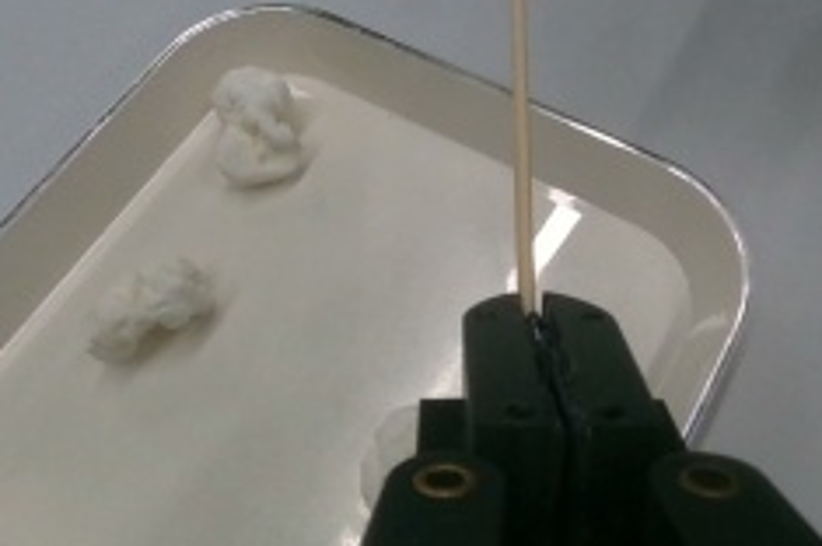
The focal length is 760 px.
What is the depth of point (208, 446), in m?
0.16
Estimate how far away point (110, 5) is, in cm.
22.0
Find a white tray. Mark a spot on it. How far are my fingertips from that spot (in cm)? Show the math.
Where the fingertips would meet: at (520, 365), depth ≈ 11.4 cm
White tray: at (64, 481), depth ≈ 16.1 cm
Ahead = object depth - fingertip depth = 16.1 - 11.4 = 4.7 cm
Right of the fingertips ≈ -9.3 cm
Down from the fingertips ≈ 2.8 cm
Straight-line distance = √(ahead² + right² + down²) = √(4.7² + (-9.3)² + 2.8²) = 10.8 cm
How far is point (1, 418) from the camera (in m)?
0.17
